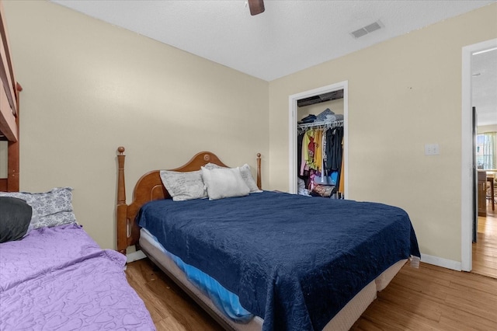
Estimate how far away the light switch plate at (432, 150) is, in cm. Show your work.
Edges: (424, 149), (439, 149)
Real size: about 15.5 cm
Size in pixels = 439 - 424 = 15 px
Focal length: about 240 px
Distance from the camera = focal length * real size / size in pixels = 240 * 15.5 / 15 = 248.0 cm
